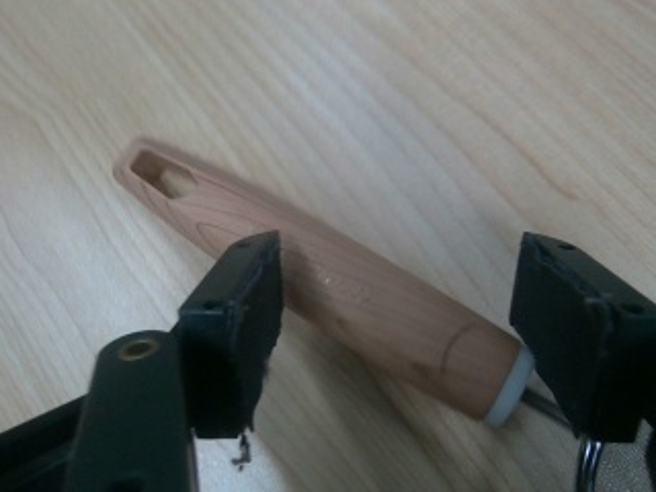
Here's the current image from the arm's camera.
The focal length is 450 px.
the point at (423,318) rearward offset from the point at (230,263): 3 centimeters
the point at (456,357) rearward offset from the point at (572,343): 3 centimeters
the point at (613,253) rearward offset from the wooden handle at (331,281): 3 centimeters
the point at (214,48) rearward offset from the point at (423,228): 2 centimeters
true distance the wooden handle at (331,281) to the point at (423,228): 5 centimeters
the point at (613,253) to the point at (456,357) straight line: 7 centimeters
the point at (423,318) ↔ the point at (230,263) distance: 5 centimeters
